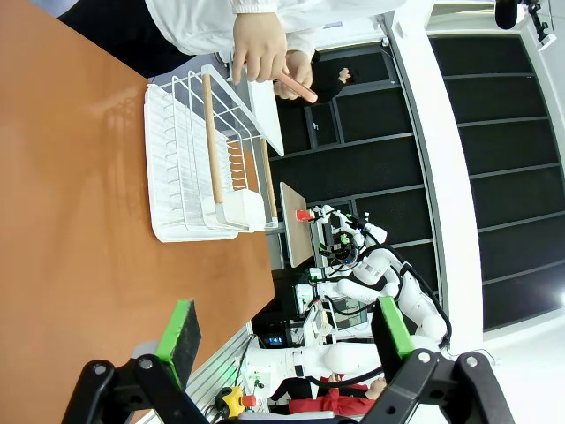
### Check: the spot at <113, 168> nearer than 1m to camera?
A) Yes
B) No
A

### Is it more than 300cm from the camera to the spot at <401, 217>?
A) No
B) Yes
B

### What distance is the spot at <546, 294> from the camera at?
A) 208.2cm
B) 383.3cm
B

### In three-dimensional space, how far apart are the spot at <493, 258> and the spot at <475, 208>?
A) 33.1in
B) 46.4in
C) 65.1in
A

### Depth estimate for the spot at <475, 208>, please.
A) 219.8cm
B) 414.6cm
B

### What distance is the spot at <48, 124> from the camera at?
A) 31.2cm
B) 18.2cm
A

